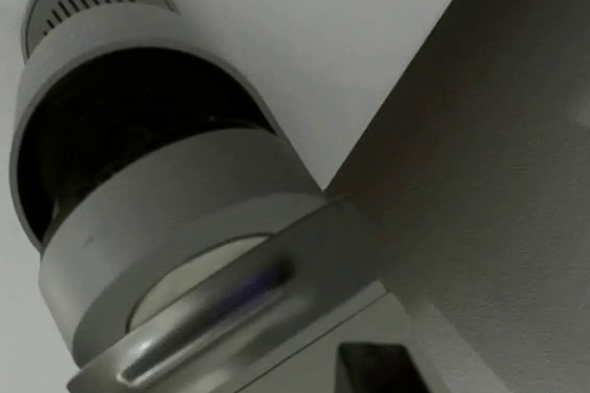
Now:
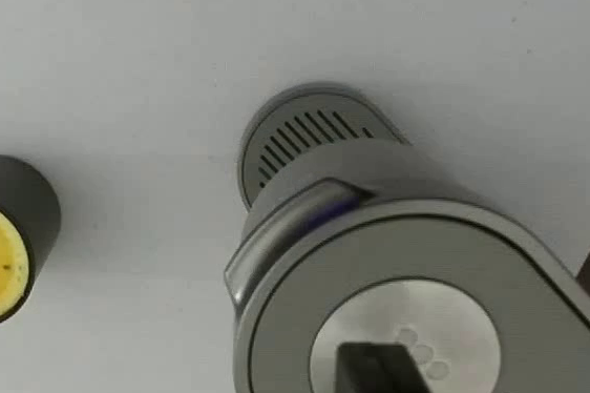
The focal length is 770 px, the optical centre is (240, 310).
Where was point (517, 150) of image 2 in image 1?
[289, 61]
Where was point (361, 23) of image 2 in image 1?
out of view
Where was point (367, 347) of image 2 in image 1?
on the gripper
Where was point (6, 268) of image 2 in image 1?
out of view
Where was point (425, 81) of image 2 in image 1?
out of view
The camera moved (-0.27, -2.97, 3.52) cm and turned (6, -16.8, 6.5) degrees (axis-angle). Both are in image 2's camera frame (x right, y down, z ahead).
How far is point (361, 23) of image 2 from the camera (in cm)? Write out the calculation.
Match in image 1: out of view, so can't triangulate
Estimated depth ≈ 50.4 cm
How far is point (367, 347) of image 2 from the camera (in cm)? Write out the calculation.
Match in image 1: it moves with the camera, so can't triangulate
Estimated depth ≈ 16.6 cm
